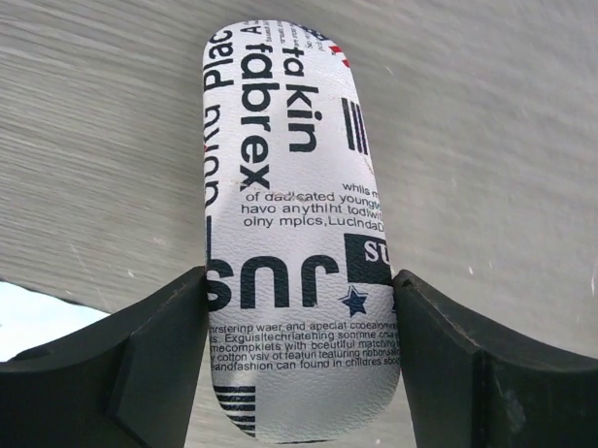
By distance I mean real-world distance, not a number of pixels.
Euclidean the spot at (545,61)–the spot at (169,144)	18.8 centimeters.
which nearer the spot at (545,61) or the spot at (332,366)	The spot at (332,366).
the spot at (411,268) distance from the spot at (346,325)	11.4 centimeters.
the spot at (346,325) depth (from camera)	12.4 centimeters.
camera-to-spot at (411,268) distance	22.7 centimeters.
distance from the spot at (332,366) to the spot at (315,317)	1.5 centimeters.
